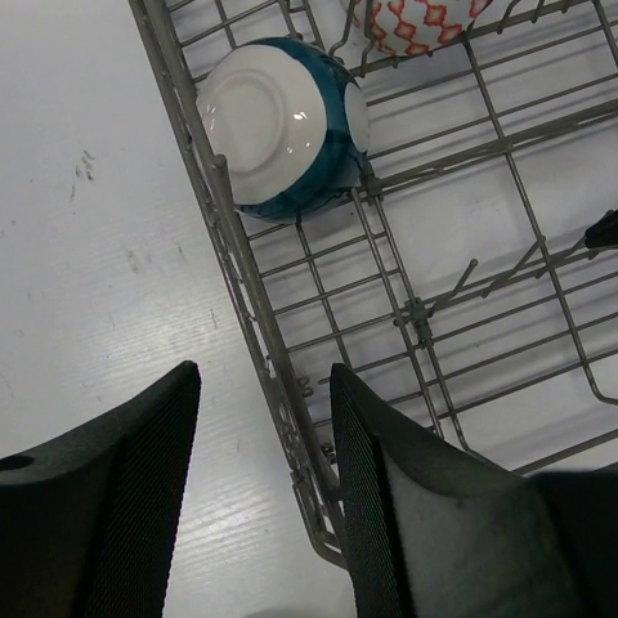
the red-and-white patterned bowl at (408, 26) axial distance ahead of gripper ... 26.6 cm
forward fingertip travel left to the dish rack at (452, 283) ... 19.8 cm
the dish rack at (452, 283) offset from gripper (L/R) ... 14.1 cm right
